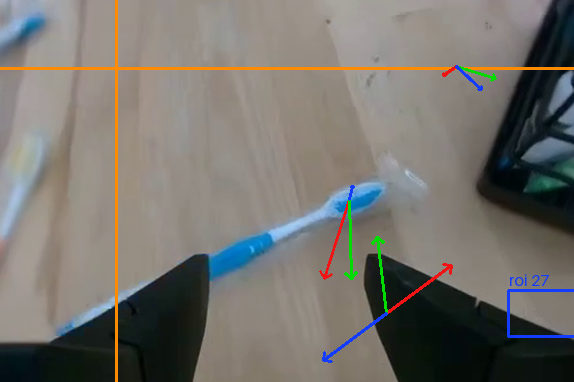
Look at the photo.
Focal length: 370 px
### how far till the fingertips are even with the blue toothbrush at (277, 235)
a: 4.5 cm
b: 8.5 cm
b

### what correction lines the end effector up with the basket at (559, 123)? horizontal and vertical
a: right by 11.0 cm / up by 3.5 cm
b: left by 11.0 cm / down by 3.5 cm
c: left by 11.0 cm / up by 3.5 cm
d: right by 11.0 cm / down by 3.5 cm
a

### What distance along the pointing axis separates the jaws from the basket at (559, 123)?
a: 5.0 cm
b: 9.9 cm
a

